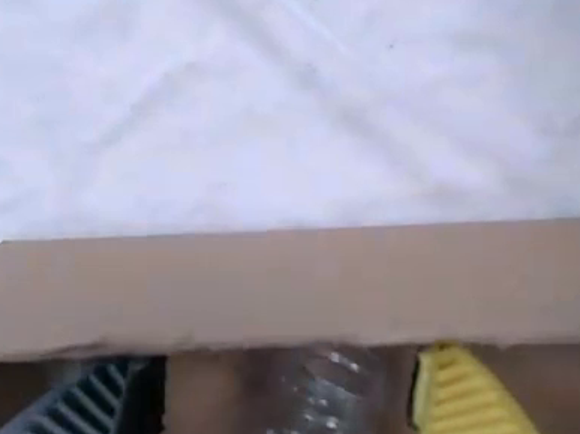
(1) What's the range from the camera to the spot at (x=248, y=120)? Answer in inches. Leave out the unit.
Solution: 5.3
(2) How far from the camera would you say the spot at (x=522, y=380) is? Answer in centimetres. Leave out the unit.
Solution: 14.3
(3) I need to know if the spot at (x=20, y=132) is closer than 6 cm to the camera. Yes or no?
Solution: No
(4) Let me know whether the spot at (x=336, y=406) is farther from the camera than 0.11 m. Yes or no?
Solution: Yes
